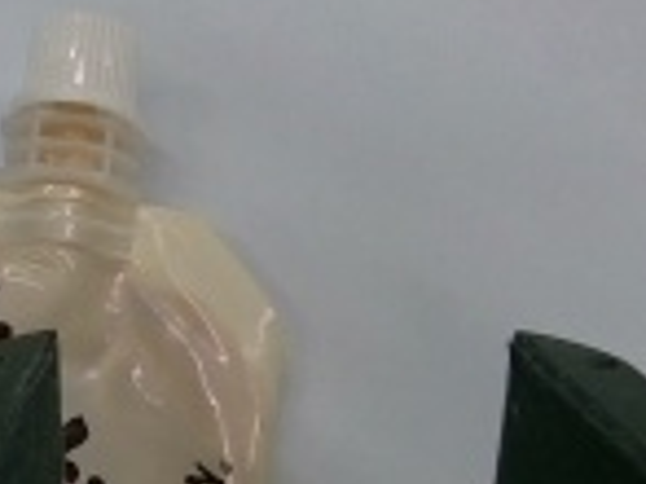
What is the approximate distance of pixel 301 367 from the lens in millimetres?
147

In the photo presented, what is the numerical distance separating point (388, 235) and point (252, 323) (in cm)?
3.0

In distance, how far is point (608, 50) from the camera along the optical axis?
0.655ft

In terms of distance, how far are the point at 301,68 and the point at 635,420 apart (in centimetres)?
11.3

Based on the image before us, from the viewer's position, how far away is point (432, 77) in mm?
186

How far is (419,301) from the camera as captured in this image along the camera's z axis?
6.24 inches

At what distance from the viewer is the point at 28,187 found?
0.497ft

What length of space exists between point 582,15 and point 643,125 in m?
0.028

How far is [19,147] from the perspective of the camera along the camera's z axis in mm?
155

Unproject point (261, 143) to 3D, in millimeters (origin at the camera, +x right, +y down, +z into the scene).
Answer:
(-11, -17, 169)

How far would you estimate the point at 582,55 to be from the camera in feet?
0.649

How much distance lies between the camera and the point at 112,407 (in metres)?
0.136

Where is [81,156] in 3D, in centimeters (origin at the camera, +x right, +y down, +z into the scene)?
(-3.9, -1.4, 15.3)

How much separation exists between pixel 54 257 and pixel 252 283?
0.032 meters

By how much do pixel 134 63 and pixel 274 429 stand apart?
0.072 metres

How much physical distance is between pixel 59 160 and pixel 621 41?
0.115 metres

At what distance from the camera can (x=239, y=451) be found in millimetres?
137

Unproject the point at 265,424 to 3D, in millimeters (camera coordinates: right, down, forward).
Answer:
(-9, 27, 140)
